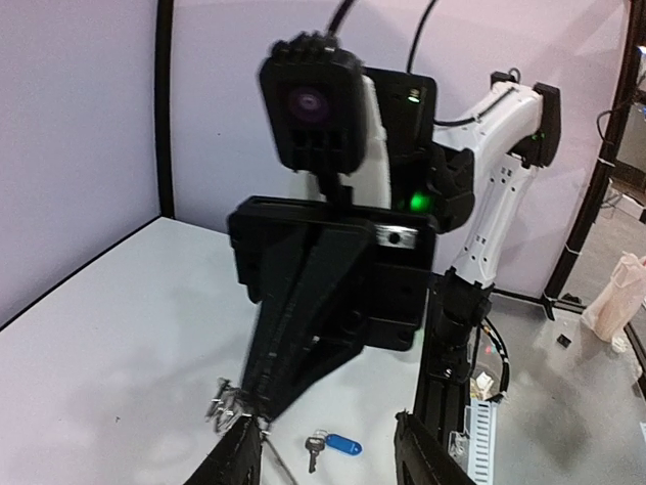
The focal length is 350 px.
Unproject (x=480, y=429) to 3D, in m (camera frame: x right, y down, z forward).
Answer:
(0.229, 0.268, 0.422)

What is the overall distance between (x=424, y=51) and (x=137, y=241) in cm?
74.4

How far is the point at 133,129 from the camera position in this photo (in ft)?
2.36

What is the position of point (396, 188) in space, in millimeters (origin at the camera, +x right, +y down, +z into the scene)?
(54, -39, 253)

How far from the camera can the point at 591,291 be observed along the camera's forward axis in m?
0.74

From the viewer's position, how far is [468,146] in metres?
0.29

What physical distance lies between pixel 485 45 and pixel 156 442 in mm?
804

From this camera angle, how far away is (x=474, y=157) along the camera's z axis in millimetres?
279

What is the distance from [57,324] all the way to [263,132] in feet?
1.90

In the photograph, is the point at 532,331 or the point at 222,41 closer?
the point at 532,331

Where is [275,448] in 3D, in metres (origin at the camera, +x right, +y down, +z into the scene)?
(-0.059, 0.258, 0.385)

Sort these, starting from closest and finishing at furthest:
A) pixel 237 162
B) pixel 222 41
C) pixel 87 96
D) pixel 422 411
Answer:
pixel 422 411 < pixel 87 96 < pixel 222 41 < pixel 237 162

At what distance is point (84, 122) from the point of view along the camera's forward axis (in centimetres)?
57.3

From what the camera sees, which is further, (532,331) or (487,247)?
(532,331)

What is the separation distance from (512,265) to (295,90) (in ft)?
2.39

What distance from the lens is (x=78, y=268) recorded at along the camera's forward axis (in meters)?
0.66

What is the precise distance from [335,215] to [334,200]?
0.01 metres

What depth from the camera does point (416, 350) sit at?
559 millimetres

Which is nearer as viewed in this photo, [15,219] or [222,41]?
[15,219]

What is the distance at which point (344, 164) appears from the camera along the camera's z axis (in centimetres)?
13.4

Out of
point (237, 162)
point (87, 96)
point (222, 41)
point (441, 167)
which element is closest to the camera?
point (441, 167)

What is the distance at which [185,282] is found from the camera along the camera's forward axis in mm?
653

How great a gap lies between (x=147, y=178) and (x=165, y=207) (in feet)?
0.36
